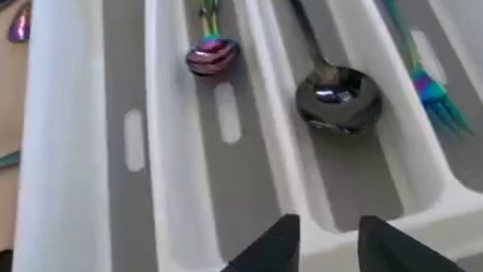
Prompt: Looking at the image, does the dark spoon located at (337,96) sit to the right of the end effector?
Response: yes

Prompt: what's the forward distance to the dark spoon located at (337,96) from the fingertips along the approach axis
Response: around 12.1 centimetres

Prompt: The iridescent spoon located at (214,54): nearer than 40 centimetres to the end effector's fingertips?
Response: yes

